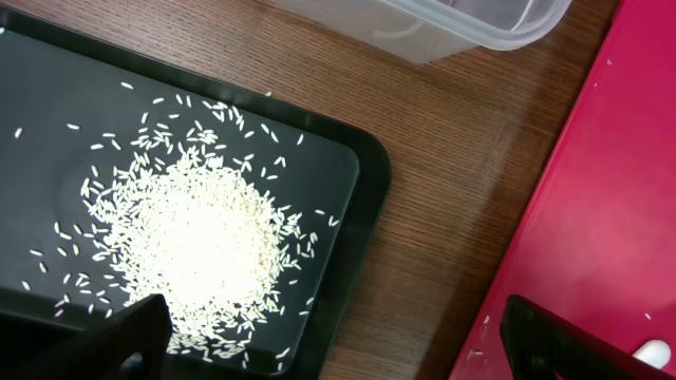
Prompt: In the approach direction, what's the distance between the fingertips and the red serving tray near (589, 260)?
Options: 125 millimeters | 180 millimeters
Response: 125 millimeters

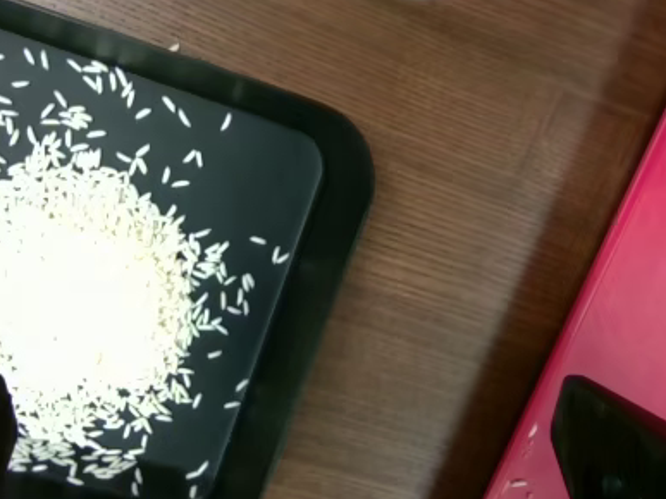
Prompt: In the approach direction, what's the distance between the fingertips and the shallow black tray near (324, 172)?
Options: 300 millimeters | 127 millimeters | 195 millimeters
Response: 127 millimeters

